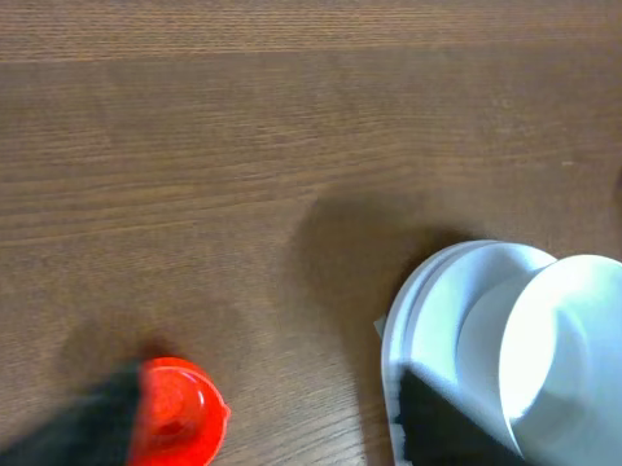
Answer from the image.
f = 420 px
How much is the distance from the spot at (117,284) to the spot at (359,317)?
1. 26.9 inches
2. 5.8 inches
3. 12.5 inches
2.

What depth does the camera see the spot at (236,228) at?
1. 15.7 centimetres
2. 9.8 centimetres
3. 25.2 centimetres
3.

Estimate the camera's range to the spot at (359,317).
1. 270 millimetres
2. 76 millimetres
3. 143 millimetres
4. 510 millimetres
1.

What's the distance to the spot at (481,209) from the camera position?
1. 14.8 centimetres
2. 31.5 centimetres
2.

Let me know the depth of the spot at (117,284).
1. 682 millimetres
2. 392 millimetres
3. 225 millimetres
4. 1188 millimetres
3.

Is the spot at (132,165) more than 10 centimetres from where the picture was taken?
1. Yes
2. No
1.

